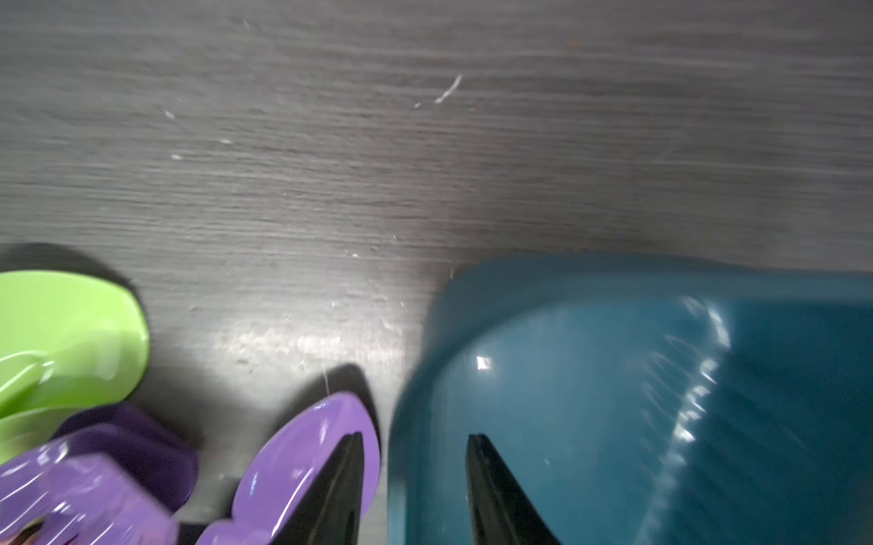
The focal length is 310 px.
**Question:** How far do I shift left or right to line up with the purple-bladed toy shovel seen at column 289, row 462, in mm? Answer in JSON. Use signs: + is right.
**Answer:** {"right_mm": -65}

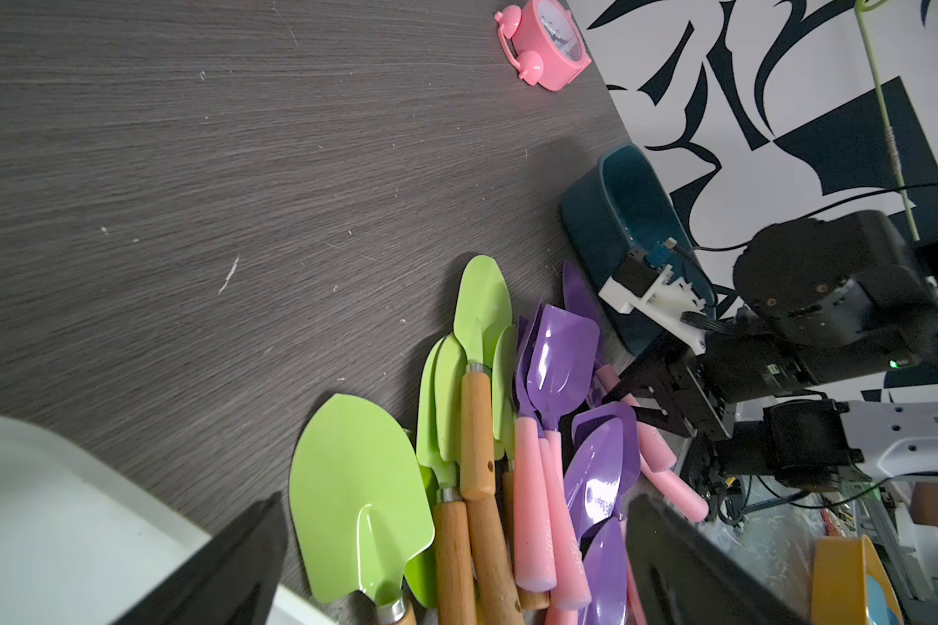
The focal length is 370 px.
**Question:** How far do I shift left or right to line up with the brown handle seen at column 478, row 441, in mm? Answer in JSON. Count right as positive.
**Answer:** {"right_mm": 19}

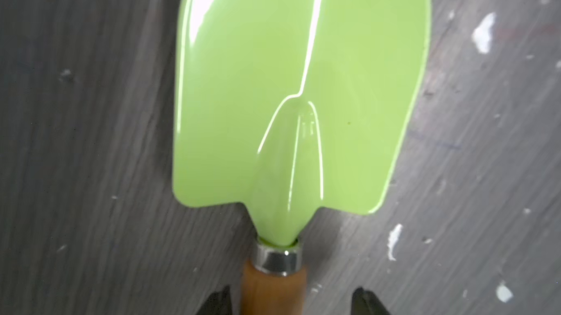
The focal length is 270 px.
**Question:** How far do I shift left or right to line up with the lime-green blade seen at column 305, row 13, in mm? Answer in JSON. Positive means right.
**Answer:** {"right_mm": 5}

